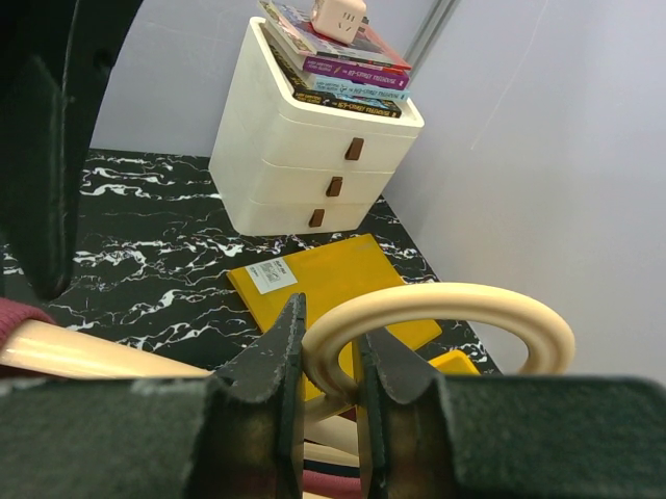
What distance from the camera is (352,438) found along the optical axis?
0.424 ft

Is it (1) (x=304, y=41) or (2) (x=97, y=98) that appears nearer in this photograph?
(2) (x=97, y=98)

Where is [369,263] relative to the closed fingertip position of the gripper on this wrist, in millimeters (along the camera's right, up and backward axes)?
(63, 1, -620)

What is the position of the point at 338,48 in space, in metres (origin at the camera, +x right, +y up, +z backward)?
(0.002, 0.283, -0.558)

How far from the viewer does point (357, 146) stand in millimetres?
629

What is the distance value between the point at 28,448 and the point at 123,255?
602 millimetres

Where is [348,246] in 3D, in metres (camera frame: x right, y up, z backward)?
(0.020, 0.013, -0.763)

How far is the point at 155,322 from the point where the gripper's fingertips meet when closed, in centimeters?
44.3

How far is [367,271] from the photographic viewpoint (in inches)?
29.73

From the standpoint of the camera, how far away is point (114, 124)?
67.5 cm

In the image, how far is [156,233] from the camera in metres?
0.614

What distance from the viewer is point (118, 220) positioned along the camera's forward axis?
600 millimetres

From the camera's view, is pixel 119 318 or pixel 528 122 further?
pixel 528 122

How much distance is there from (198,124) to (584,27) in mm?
638

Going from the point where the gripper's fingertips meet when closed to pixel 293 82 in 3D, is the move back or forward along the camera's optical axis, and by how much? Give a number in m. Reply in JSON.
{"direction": "forward", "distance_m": 0.404}

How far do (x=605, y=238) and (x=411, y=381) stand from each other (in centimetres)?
63.2

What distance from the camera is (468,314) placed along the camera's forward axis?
0.081 m

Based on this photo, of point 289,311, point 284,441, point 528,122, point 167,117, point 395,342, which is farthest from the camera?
point 167,117

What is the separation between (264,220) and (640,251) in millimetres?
550

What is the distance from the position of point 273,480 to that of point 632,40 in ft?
2.298

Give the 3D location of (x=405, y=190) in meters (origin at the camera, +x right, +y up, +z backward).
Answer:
(0.151, 0.140, -0.903)

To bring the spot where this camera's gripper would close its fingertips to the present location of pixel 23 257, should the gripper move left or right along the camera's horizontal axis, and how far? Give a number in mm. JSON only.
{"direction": "left", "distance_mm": 100}

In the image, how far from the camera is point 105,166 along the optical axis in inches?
26.00

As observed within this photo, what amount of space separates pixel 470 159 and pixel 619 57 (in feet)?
0.865

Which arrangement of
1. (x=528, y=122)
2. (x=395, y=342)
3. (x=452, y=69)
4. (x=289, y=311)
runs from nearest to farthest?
(x=395, y=342)
(x=289, y=311)
(x=528, y=122)
(x=452, y=69)

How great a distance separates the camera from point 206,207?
2.283 feet

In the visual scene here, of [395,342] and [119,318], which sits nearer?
[395,342]
